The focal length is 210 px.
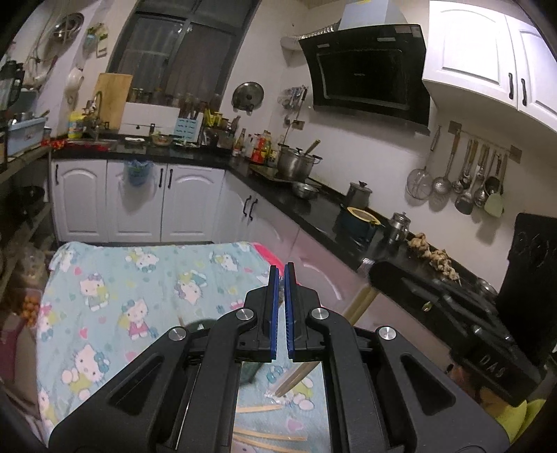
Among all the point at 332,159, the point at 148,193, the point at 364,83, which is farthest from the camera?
the point at 332,159

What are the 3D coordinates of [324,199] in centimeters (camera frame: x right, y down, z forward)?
(26.6, -13.1, 121.2)

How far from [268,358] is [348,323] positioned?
1.22 inches

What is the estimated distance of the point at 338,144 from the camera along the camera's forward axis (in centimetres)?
135.9

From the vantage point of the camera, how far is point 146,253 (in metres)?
0.585

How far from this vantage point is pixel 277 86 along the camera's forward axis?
1.812 m

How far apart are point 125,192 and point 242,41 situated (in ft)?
5.367

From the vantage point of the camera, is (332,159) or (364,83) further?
(332,159)

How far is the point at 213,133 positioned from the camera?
65.71 inches

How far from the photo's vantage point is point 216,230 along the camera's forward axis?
156.8 centimetres

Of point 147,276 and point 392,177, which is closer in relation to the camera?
point 147,276

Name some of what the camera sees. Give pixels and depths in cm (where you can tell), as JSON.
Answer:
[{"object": "Hello Kitty cloth", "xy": [115, 279], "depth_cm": 44.1}, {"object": "black counter", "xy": [313, 206]}]

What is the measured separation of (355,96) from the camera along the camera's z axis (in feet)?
3.559

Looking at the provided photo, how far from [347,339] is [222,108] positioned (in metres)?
1.997

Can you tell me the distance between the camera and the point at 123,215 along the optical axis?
1.144 meters

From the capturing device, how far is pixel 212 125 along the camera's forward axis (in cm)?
163.0

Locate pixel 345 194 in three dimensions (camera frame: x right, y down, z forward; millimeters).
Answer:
(426, -175, 1320)

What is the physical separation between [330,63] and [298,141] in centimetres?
71.9
